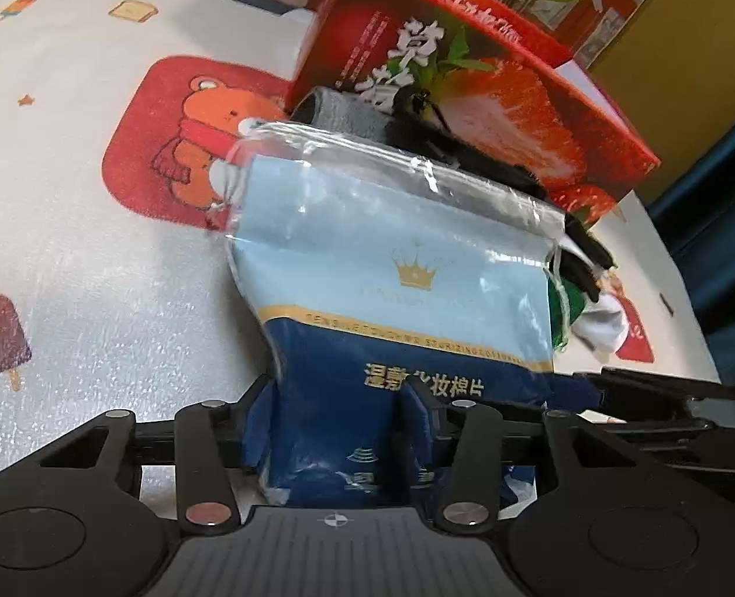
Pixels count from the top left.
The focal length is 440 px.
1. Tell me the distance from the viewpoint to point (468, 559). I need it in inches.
2.1in
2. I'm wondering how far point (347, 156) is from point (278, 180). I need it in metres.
0.031m
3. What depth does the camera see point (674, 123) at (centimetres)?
63.7cm
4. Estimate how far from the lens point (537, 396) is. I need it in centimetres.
18.8cm
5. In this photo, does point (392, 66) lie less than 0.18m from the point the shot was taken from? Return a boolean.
false
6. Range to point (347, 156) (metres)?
0.176m
